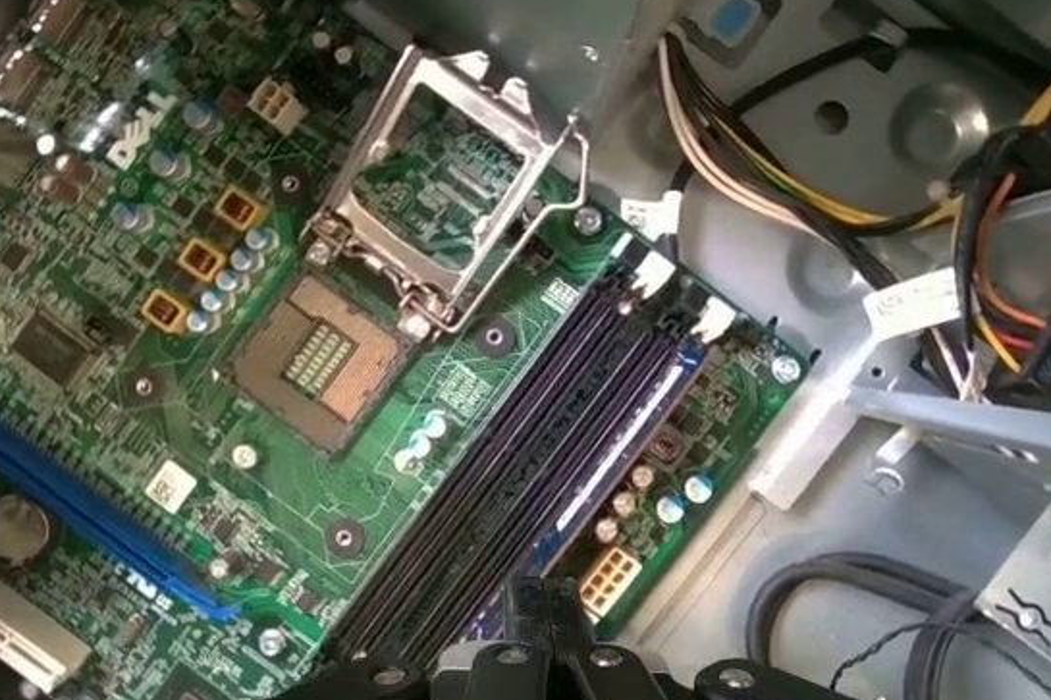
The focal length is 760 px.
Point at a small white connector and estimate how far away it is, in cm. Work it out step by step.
Location: (276, 103)
Edges: (256, 87), (301, 120)
Size in pixels = √((301 - 256)² + (120 - 87)²) = 56 px
Actual size ≈ 1.5 cm
Distance = focal length × actual size / size in pixels = 760 × 1.5 / 56 = 20.4 cm
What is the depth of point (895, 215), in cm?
23.0
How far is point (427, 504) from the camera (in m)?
0.22
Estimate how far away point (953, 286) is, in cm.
19.0
